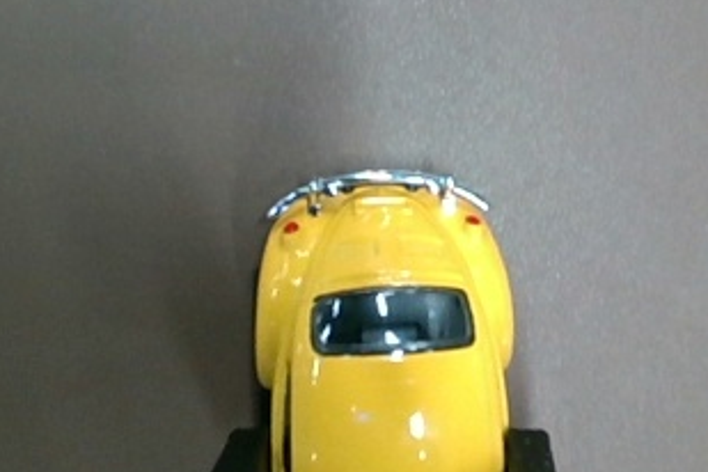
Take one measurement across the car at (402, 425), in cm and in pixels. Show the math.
True size ≈ 3.6 cm
Edge pixels: (270, 429), (506, 423)
Size in the image = √((506 − 270)² + (429 − 423)²) = 236 px
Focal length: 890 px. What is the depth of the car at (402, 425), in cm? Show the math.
Depth = focal length × true size ÷ size in the image = 890 × 3.6 ÷ 236 = 13.6 cm
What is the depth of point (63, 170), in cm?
15.8
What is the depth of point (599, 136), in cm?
17.1
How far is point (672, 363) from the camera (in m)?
0.170
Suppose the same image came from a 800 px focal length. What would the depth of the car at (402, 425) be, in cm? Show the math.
Depth = focal length × true size ÷ size in the image = 800 × 3.6 ÷ 236 = 12.2 cm
